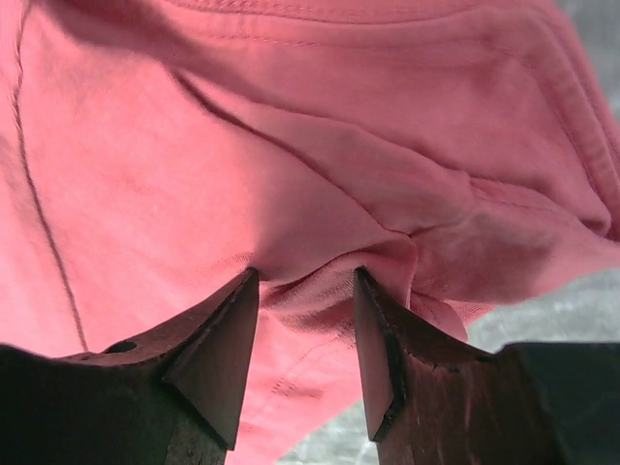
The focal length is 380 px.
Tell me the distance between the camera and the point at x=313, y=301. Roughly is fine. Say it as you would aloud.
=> Sixteen centimetres.
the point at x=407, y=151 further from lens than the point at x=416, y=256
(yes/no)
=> No.
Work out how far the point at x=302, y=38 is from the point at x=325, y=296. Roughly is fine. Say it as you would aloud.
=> Nine centimetres.
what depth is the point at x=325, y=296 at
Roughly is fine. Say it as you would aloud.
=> Fifteen centimetres.
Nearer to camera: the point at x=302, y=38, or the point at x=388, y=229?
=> The point at x=302, y=38.
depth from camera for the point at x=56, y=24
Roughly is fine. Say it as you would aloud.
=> Eleven centimetres.
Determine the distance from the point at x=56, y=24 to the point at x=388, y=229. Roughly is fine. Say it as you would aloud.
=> Twelve centimetres.
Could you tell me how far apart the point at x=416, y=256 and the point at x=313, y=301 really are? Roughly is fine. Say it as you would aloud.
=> Five centimetres.
